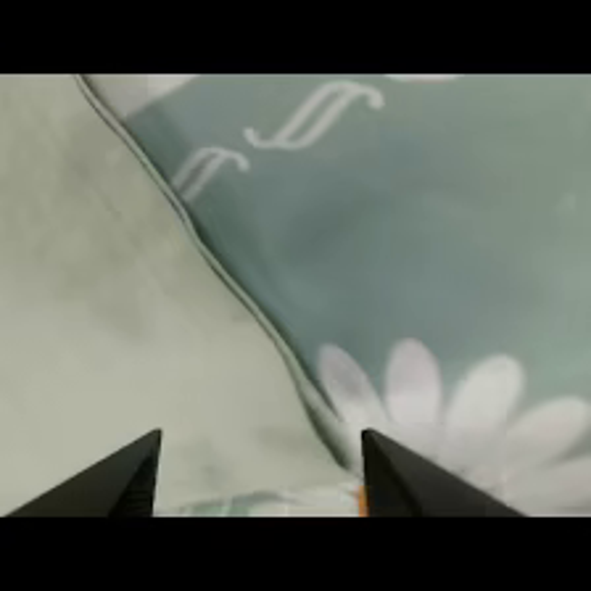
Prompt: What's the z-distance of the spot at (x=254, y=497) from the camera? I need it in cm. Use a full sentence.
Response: The depth of the spot at (x=254, y=497) is 23.8 centimetres.

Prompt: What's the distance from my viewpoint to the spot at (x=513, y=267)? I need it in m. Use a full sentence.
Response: The z-distance from the camera to the spot at (x=513, y=267) is 0.156 metres.

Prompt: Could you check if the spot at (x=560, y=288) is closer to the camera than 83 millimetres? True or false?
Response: False.

